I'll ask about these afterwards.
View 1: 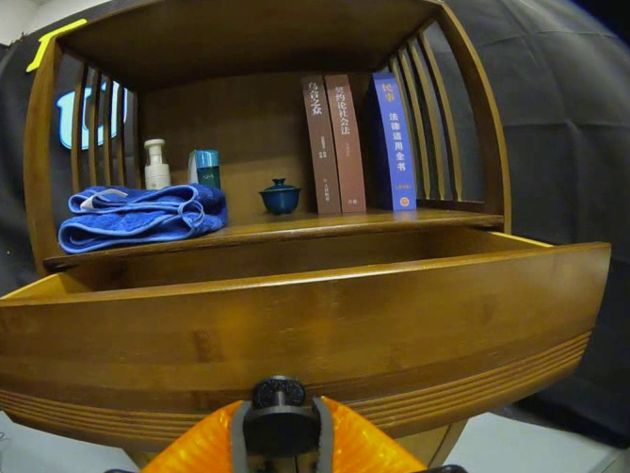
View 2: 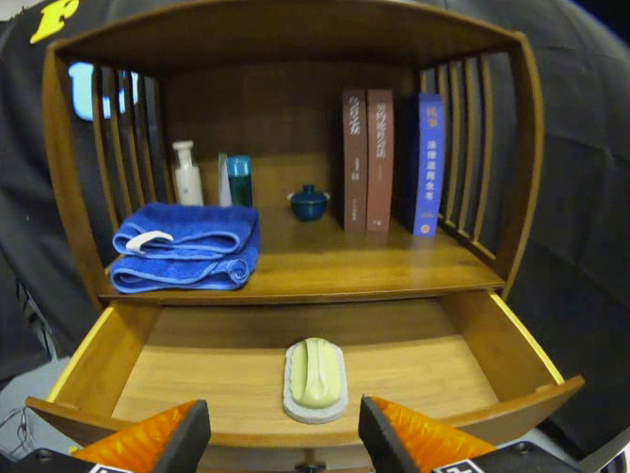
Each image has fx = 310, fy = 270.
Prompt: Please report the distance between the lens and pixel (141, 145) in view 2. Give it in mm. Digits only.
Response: 451

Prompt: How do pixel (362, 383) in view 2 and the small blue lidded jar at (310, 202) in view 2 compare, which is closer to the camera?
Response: pixel (362, 383) in view 2

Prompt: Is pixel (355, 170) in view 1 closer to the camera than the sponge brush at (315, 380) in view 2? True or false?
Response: false

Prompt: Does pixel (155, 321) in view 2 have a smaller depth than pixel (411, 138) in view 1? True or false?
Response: true

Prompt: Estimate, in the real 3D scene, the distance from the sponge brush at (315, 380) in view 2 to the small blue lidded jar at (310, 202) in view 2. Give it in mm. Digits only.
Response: 328

